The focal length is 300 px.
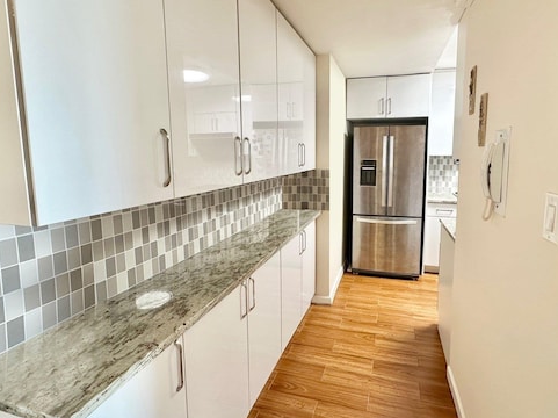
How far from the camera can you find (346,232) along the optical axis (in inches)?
150

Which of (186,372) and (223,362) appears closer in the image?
(186,372)

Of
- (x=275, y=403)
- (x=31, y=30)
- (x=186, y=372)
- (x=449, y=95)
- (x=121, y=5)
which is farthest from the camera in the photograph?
(x=449, y=95)

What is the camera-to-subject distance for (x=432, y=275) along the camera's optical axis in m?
3.52

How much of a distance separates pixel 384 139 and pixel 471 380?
241 centimetres

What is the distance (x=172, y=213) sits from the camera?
1.58 meters

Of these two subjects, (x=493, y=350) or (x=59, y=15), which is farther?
(x=493, y=350)

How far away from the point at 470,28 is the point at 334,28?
89 centimetres

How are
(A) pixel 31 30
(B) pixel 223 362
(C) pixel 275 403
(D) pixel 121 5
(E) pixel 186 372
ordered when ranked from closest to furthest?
(A) pixel 31 30 → (D) pixel 121 5 → (E) pixel 186 372 → (B) pixel 223 362 → (C) pixel 275 403

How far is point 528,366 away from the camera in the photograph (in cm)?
86

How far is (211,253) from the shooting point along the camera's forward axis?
178 cm

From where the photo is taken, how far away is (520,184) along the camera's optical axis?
0.92 m

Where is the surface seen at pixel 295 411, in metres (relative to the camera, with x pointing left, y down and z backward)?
(-0.11, 1.14, -1.81)

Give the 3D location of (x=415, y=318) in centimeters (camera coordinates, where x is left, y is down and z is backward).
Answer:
(-125, 98, -264)

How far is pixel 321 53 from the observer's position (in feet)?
8.33

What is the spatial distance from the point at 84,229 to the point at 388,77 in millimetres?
3190

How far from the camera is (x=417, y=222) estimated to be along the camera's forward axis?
328cm

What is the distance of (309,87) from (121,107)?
187cm

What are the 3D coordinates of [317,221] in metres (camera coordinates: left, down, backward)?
(-0.39, 0.11, -2.86)

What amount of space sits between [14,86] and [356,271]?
3526 mm

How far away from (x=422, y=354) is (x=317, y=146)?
1.88 meters

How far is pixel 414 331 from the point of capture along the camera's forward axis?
2.46 meters
